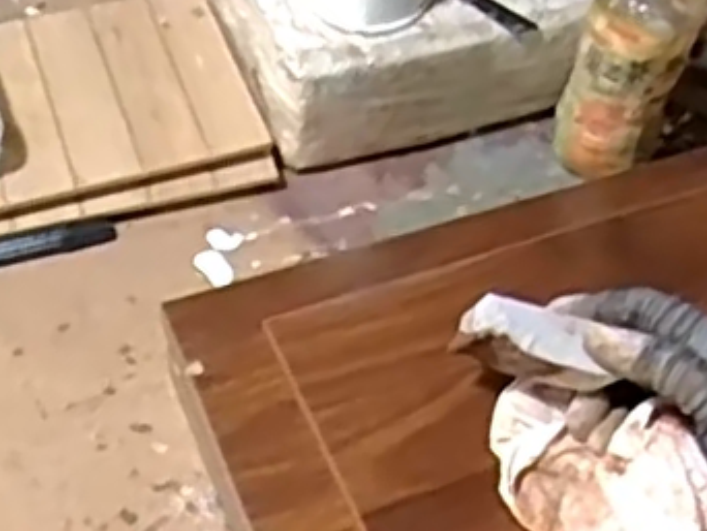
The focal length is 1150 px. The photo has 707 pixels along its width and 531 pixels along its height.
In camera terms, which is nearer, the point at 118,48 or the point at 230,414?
the point at 230,414

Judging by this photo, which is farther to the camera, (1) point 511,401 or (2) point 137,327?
(2) point 137,327

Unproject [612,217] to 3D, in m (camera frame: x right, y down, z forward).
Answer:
(0.157, -0.029, 0.703)

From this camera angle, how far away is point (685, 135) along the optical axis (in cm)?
88.3

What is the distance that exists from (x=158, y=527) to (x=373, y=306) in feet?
0.55

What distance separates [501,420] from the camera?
580mm

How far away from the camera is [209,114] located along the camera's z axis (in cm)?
79.4

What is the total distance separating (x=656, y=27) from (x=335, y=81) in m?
0.20

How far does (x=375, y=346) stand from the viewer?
0.63 m

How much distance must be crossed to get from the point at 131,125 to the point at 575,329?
0.38 meters

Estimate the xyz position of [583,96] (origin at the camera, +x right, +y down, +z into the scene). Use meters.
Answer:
(0.154, -0.114, 0.771)

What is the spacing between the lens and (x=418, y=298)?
64.6 cm

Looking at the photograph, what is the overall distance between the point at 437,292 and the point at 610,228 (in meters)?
0.12

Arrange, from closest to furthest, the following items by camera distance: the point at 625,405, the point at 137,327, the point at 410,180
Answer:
1. the point at 625,405
2. the point at 137,327
3. the point at 410,180

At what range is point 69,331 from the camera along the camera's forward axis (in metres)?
0.72

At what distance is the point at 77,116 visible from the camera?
0.78 meters

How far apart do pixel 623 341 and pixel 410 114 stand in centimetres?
32.8

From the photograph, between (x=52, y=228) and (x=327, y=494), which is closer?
(x=327, y=494)

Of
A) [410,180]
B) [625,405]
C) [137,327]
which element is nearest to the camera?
[625,405]

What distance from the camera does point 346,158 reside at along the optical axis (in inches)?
32.10

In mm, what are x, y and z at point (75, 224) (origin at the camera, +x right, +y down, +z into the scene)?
(-182, -27, 751)

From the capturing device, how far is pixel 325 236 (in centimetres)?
77.9

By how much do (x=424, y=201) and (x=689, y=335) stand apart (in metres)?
0.29
